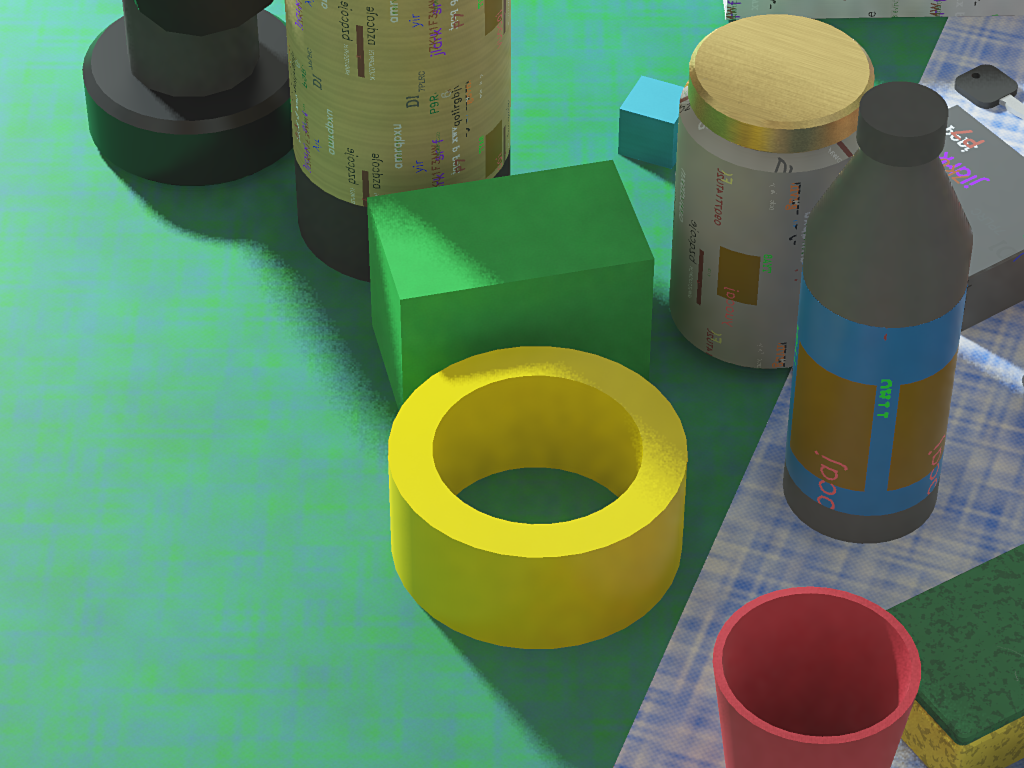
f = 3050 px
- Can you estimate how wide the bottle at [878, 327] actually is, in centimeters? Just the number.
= 5.7
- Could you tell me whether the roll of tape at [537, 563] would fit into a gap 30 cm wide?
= Yes
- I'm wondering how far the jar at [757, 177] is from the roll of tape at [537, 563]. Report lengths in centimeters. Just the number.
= 17.3
